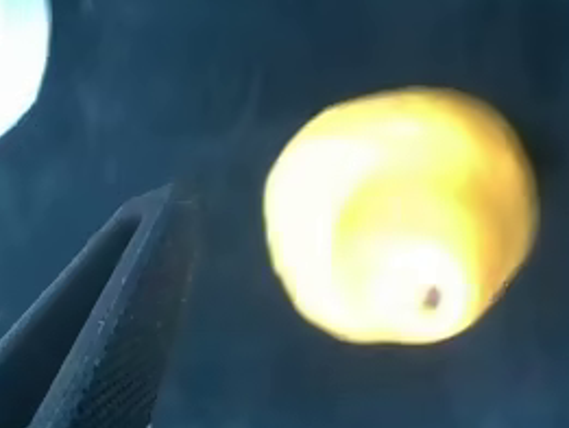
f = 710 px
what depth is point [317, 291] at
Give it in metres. Around 0.186 m.
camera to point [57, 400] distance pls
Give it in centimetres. About 8.7 cm.
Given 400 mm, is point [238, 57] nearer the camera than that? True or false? true
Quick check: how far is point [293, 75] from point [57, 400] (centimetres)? The distance is about 14.5 cm.
